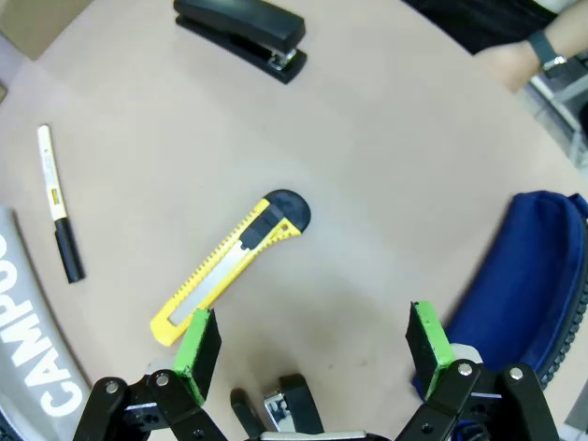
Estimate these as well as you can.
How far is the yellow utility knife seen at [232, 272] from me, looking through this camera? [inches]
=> 9.3 in
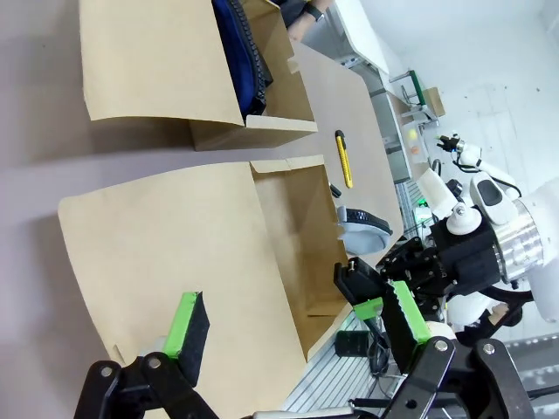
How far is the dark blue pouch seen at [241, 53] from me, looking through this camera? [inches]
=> 14.3 in
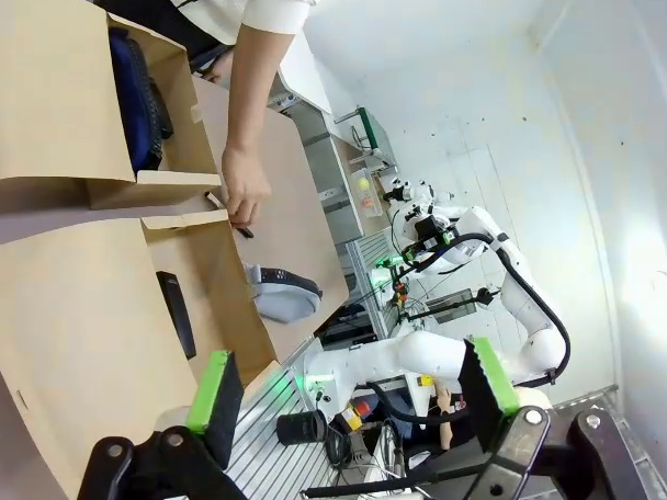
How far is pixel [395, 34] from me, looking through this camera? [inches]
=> 107.0 in
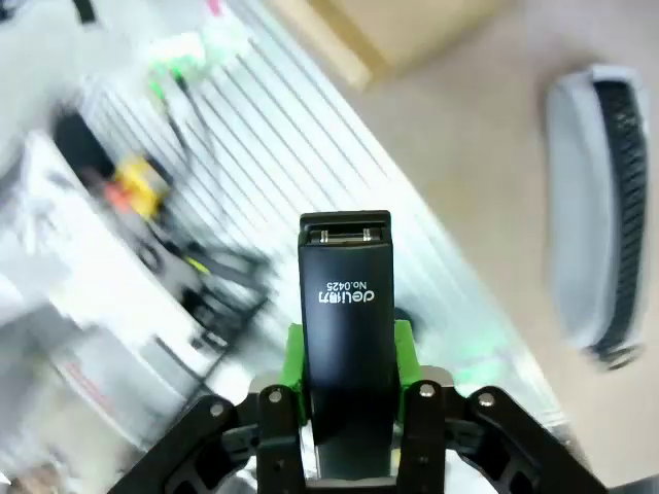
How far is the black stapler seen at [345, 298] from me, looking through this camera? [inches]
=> 4.6 in
